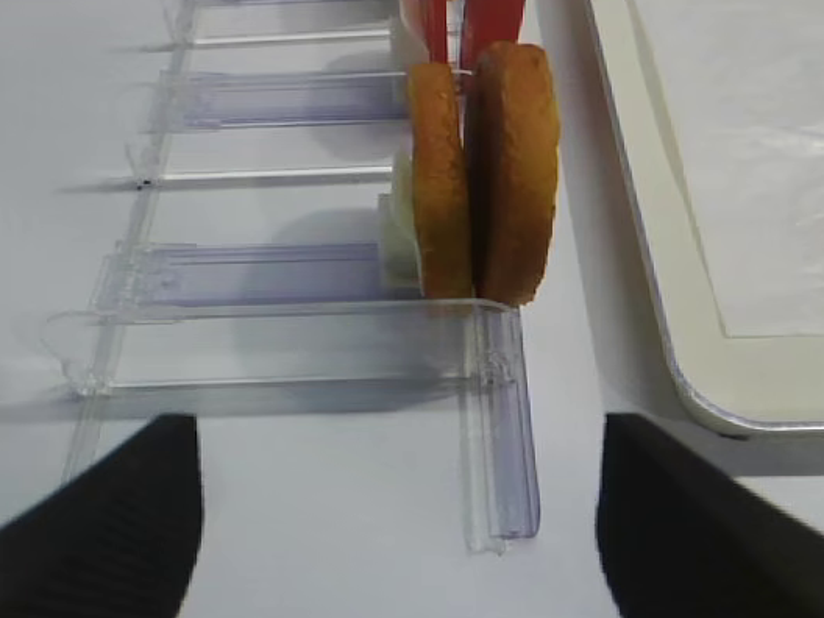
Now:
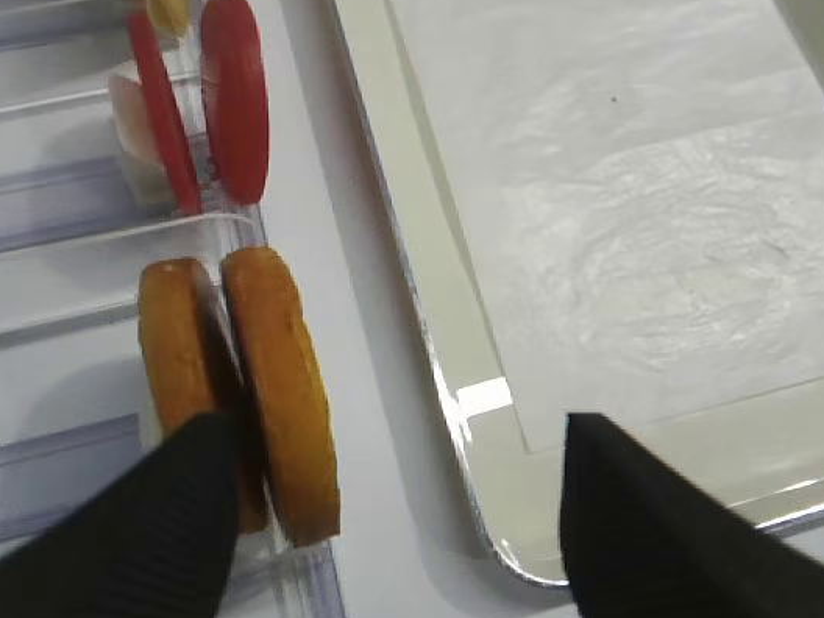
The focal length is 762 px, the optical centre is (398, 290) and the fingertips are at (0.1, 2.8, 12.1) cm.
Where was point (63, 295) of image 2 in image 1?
[319, 159]
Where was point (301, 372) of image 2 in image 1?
[543, 93]
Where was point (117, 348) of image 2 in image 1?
[359, 201]
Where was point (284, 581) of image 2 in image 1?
[469, 394]
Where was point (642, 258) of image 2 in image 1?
out of view
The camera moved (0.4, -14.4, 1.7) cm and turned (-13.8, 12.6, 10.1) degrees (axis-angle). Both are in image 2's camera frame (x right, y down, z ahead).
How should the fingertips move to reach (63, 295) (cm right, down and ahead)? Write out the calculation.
Same point in image 1: (319, 159)
Lens distortion: small
With the camera's turn undone = (319, 159) rotated by (13.8, -12.6, -10.1) degrees = (87, -20)
Shift in y = -20 − 295 = -315 px
Pixels from centre = -20 − 290 = -310 px
Depth = (focal length × move down − pixels from centre × move ahead) / shift = (762 × (-14.4) − (-310) × 1.7) / (-315) = (-10972.8 − (-527)) / (-315) = -10445.8 / (-315) = 33.2 cm
Right of the camera = (x − centre x) × depth / focal length = (63 − 398) × 33.2 / 762 = -14.6 cm
Down from the camera = (y − centre y) × depth / focal length = (295 − 290) × 33.2 / 762 = 0.2 cm
Offset = (right, down, depth) − fingertips = (-14.6, 0.2, 33.2) − (0.1, 2.8, 12.1) = (-14.7, -2.6, 21.1) cm
Between the fingers? no
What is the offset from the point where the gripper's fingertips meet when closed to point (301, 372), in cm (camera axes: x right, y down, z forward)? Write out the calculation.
Same point in image 1: (543, 93)
Lens distortion: small
With the camera's turn undone = (543, 93) rotated by (13.8, -12.6, -10.1) degrees = (323, -126)
Shift in y = -126 − 372 = -498 px
Pixels from centre = -126 − 290 = -416 px
Depth = (focal length × move down − pixels from centre × move ahead) / shift = (762 × (-14.4) − (-416) × 1.7) / (-498) = (-10972.8 − (-707.2)) / (-498) = -10265.6 / (-498) = 20.6 cm
Right of the camera = (x − centre x) × depth / focal length = (301 − 398) × 20.6 / 762 = -2.6 cm
Down from the camera = (y − centre y) × depth / focal length = (372 − 290) × 20.6 / 762 = 2.2 cm
Offset = (right, down, depth) − fingertips = (-2.6, 2.2, 20.6) − (0.1, 2.8, 12.1) = (-2.7, -0.6, 8.5) cm
Between the fingers? no
